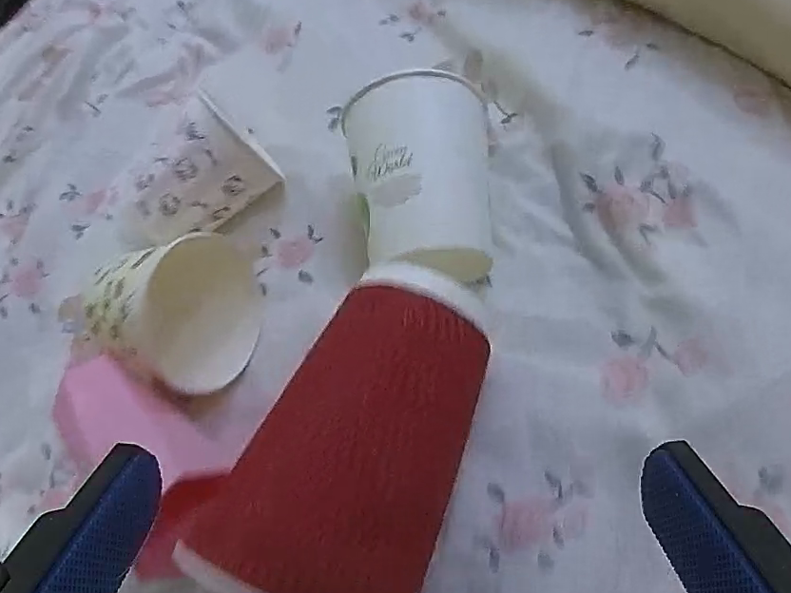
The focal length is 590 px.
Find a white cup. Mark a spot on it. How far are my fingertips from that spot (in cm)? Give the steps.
Where the fingertips would meet: at (404, 443), depth ≈ 12.9 cm
White cup: at (415, 127), depth ≈ 23.8 cm
Ahead = object depth - fingertip depth = 23.8 - 12.9 = 10.9 cm
Right of the fingertips ≈ 0.6 cm
Down from the fingertips ≈ -10.1 cm
Distance = sqrt(ahead^2 + right^2 + down^2) = sqrt(10.9^2 + 0.6^2 + (-10.1)^2) = 14.9 cm
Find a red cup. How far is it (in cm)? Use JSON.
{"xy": [320, 530], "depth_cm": 15.9}
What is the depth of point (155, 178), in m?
0.274
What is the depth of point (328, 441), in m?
0.176
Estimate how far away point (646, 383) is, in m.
0.219
